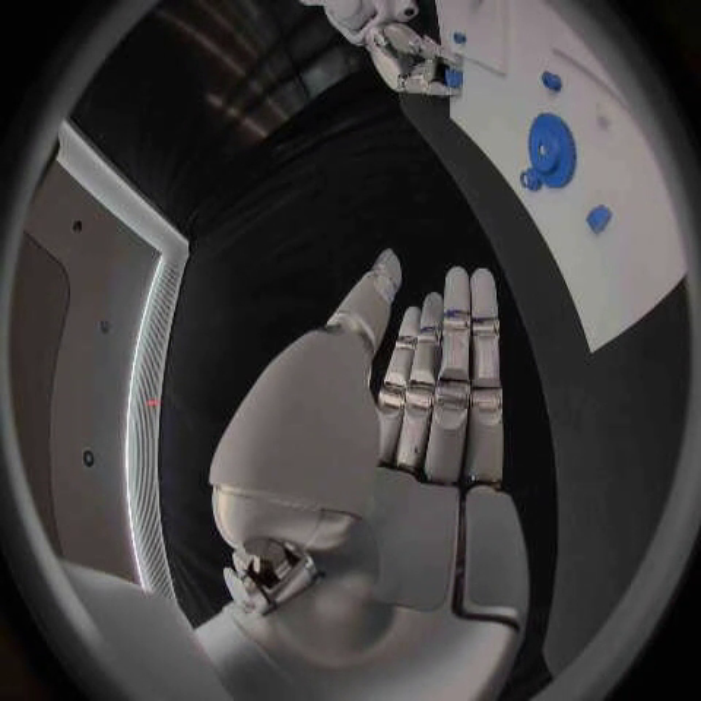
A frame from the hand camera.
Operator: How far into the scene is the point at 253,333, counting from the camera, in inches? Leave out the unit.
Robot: 28.8
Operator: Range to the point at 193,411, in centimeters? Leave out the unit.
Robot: 73.0
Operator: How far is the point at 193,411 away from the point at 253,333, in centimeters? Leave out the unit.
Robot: 45.3
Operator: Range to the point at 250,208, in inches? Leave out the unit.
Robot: 40.9
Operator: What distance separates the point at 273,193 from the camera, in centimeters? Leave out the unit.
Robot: 100.3
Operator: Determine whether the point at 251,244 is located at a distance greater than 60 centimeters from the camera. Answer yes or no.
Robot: Yes.
